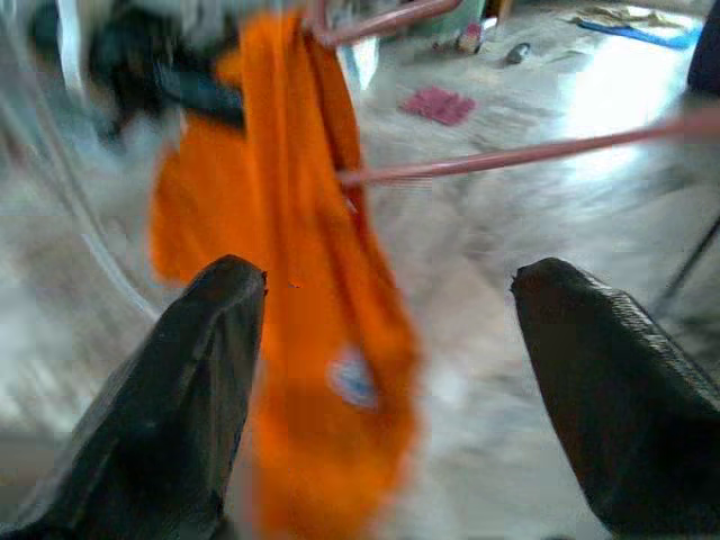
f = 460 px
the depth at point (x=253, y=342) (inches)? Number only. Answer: 3.7
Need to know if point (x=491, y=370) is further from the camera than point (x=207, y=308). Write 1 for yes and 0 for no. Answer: 1
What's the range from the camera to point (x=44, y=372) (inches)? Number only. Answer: 40.3
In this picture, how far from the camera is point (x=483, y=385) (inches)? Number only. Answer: 37.6
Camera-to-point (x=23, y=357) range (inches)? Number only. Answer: 41.5
